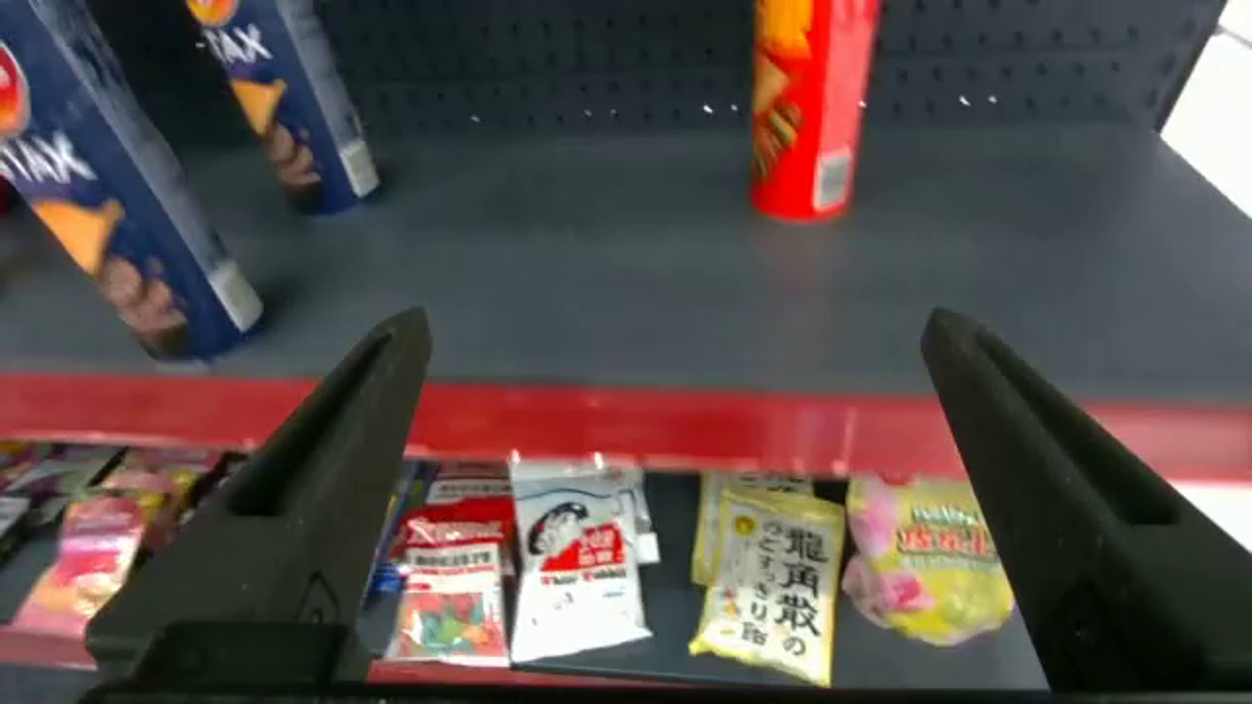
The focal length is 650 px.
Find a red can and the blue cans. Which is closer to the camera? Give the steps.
Red can: at (810, 108), depth ≈ 36.3 cm
Blue cans: at (120, 196), depth ≈ 29.0 cm
Compare the depths: 29.0 < 36.3
Answer: blue cans
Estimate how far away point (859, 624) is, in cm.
63.9
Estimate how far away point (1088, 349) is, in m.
0.32
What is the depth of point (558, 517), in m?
0.69
